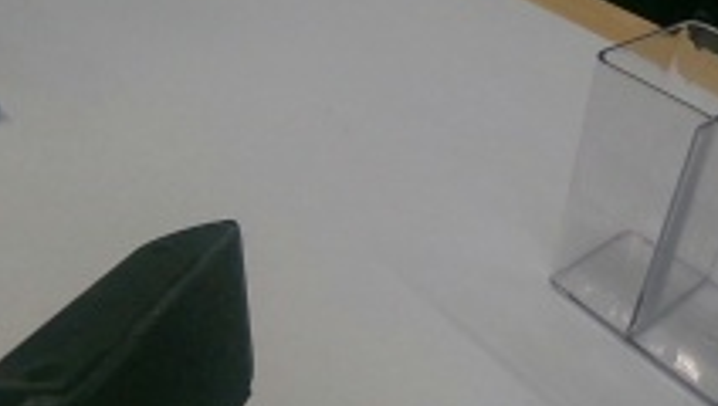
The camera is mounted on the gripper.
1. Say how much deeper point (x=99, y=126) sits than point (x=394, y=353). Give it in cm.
11.3
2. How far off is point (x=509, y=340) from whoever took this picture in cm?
26.9
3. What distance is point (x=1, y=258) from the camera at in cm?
29.9
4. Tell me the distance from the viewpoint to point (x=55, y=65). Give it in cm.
42.0
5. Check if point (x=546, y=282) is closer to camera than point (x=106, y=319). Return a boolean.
False
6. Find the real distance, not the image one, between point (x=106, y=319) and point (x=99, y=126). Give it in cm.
32.2
